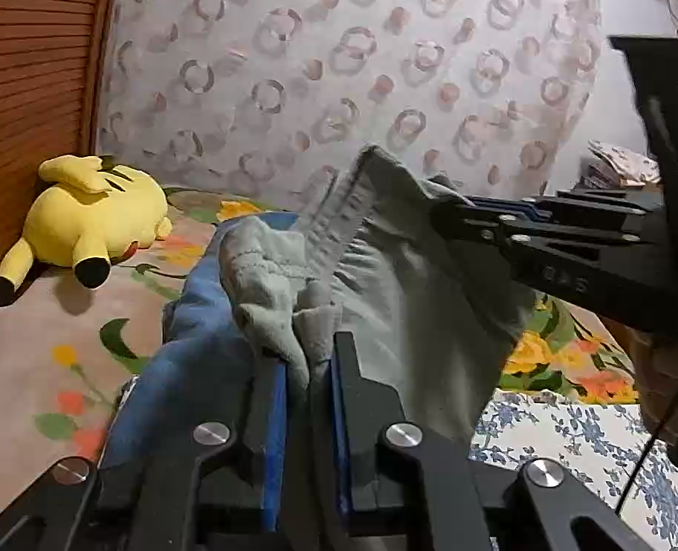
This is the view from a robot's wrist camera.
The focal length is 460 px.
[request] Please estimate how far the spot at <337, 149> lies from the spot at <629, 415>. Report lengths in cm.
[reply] 171.8 centimeters
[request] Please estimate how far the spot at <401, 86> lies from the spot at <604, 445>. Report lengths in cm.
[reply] 176.5 centimeters
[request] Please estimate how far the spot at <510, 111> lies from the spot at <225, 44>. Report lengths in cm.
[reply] 128.1 centimeters
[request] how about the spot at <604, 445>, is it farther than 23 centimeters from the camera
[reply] Yep
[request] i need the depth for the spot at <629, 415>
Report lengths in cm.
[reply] 40.6 centimeters
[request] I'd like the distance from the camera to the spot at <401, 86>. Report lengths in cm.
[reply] 184.2 centimeters
